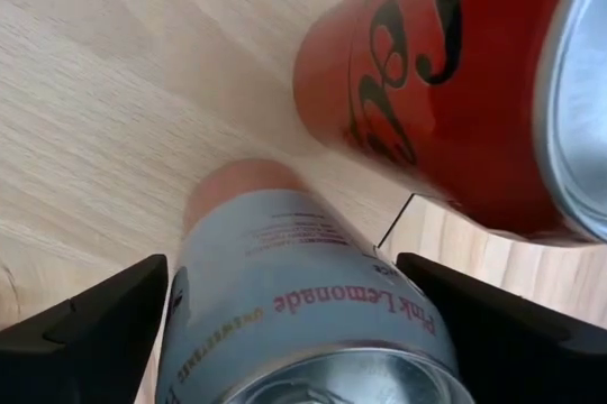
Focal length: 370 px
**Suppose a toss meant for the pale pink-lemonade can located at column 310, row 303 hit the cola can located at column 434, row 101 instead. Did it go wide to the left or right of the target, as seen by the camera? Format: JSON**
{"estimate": "right"}

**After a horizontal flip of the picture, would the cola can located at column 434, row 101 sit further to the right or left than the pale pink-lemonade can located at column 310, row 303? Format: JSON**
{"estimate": "left"}

